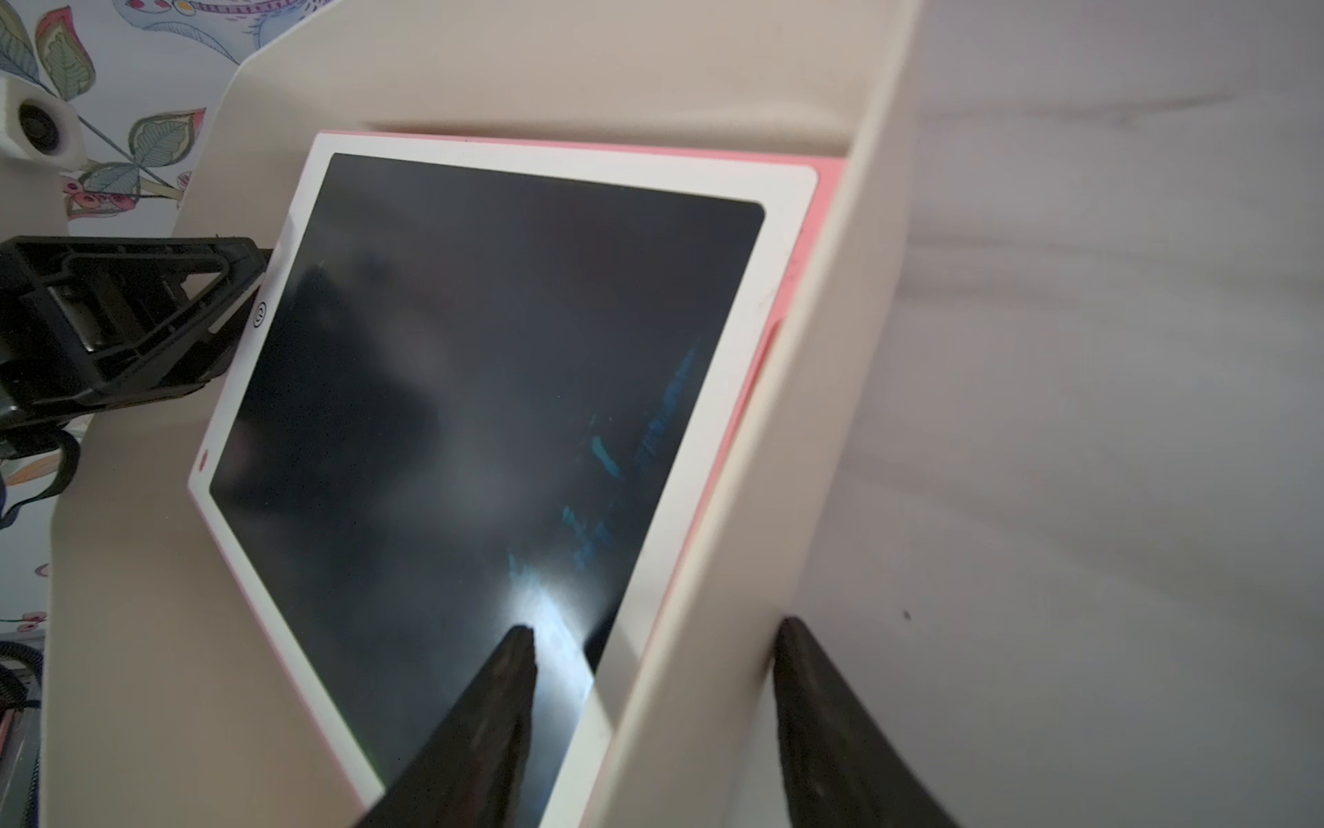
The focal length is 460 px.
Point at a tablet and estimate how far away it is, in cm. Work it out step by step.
Pixel: (489, 375)
Endpoints: (340, 767), (577, 145)
Apparent span = √((577 − 340)² + (767 − 145)²) = 666 px
True span ≈ 19.2 cm
Depth = focal length × true span ÷ apparent span = 460 × 19.2 ÷ 666 = 13.3 cm
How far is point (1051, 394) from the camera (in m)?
0.095
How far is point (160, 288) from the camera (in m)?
0.199
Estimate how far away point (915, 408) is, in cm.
10.6
